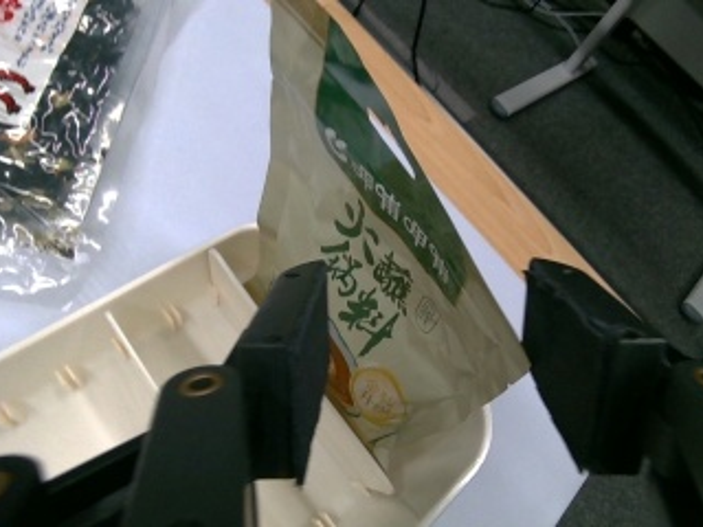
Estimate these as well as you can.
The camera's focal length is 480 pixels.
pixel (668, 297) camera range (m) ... 1.26
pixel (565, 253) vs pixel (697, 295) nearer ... pixel (565, 253)
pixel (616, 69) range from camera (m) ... 1.62
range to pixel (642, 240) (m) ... 1.32
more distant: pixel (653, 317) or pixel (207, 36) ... pixel (653, 317)
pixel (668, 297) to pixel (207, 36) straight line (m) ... 1.37
